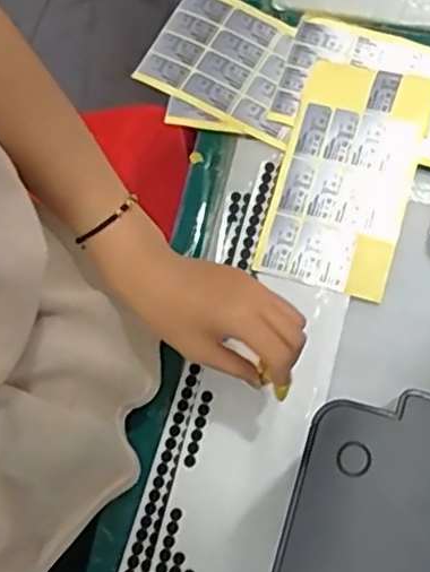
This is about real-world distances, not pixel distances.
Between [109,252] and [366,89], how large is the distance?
307mm

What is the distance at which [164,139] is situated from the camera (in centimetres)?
93.0

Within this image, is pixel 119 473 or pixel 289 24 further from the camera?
pixel 289 24

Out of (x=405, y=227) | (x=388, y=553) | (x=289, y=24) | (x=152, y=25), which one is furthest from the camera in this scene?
(x=152, y=25)

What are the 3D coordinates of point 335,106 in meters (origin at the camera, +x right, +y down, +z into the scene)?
(0.112, -0.166, 0.623)

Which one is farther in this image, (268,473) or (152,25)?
(152,25)

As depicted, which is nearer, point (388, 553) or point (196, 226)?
point (388, 553)

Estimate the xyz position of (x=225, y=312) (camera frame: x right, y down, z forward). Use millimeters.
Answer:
(9, 18, 466)

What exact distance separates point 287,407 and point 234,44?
14.05 inches

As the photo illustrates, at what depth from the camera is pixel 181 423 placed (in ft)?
1.96

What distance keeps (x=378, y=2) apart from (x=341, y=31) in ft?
0.16

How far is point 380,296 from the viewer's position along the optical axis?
1.948ft

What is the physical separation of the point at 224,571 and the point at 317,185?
0.34 meters

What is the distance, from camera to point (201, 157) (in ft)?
2.18

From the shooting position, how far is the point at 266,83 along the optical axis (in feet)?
2.17

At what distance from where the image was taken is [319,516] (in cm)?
24.0

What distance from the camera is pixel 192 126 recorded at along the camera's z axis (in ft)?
2.20

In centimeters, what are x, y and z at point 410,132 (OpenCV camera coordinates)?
(17.9, -14.1, 60.7)

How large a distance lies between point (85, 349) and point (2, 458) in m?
0.09

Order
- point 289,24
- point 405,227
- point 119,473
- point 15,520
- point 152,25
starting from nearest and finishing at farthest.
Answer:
point 15,520 → point 119,473 → point 405,227 → point 289,24 → point 152,25

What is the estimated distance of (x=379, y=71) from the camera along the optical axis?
2.091 ft

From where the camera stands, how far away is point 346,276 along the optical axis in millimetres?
600
